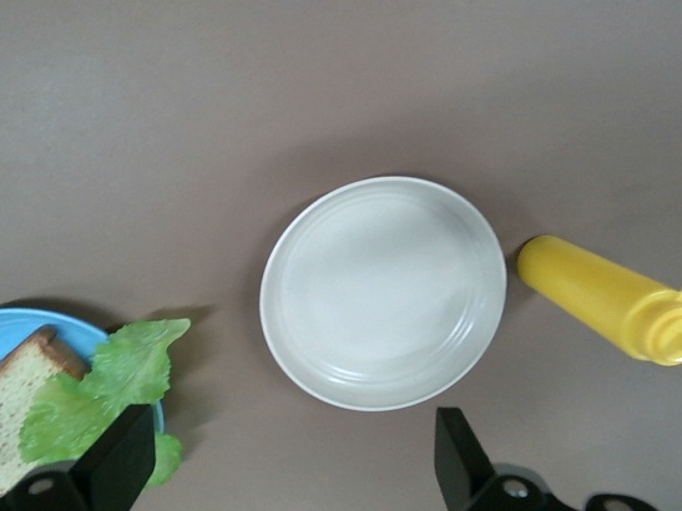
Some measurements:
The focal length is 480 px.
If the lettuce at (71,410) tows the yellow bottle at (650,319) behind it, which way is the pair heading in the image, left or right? left
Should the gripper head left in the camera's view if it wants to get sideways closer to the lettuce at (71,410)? yes
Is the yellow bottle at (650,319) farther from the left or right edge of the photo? left
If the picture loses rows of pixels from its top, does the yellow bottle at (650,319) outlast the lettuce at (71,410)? no
